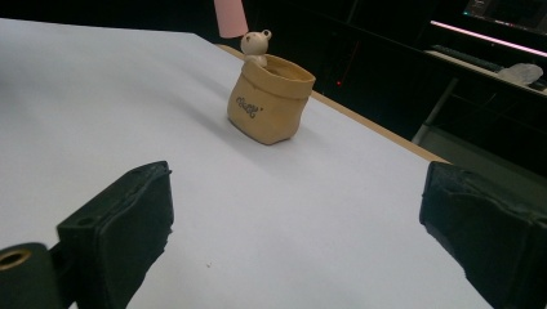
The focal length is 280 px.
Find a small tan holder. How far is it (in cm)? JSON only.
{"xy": [272, 89], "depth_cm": 27.2}
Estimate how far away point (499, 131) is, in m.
1.418
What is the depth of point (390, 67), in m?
1.635
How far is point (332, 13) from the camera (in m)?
1.796
